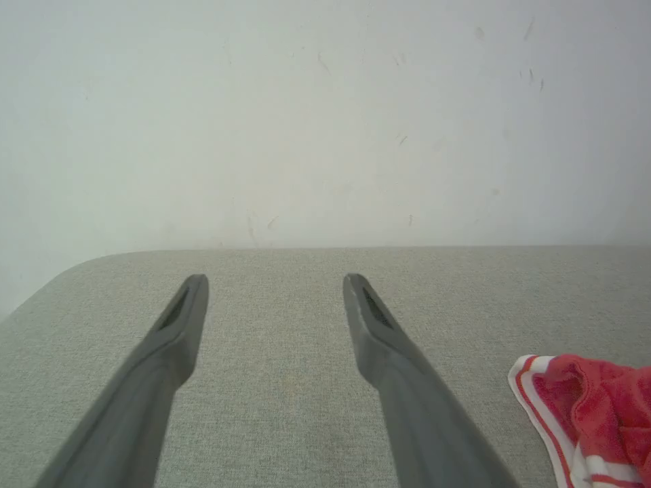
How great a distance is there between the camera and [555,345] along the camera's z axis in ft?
0.864

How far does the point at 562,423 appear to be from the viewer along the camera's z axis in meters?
0.210

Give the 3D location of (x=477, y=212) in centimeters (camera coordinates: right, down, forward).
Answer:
(24.2, -5.1, 56.0)

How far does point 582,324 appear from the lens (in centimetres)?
28.0

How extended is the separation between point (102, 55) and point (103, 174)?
0.572ft

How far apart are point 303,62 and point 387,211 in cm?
25.6

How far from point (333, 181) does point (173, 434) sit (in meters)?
0.399

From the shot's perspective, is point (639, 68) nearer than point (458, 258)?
No

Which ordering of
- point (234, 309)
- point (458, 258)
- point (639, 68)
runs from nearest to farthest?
point (234, 309) → point (458, 258) → point (639, 68)

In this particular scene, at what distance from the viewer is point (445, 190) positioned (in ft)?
1.768

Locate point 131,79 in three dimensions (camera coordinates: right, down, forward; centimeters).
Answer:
(-26.8, -22.9, 42.5)

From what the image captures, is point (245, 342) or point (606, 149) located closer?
point (245, 342)

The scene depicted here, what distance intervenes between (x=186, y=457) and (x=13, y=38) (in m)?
0.563

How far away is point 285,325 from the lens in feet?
0.961

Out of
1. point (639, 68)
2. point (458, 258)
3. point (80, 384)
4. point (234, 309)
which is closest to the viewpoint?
point (80, 384)

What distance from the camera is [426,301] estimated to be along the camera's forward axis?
0.315m

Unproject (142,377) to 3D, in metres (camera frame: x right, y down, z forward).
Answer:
(-0.038, 0.028, 0.065)

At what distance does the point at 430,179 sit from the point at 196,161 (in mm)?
361

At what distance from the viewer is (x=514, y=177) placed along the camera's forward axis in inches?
21.11

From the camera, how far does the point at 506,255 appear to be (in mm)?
385

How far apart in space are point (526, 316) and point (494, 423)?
4.46 inches

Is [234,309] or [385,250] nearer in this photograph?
[234,309]

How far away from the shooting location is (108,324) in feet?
0.976
